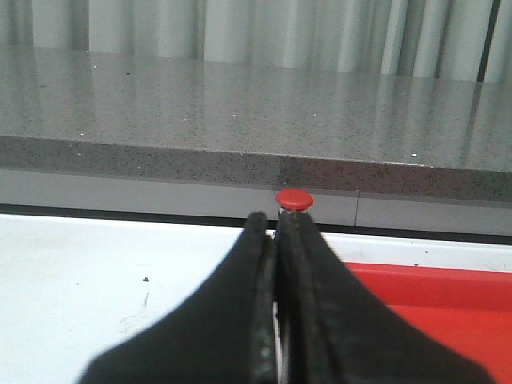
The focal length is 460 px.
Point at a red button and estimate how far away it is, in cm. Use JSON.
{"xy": [292, 199], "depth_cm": 46.3}
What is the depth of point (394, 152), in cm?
56.3
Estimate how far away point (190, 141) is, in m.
0.546
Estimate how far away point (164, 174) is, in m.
0.532
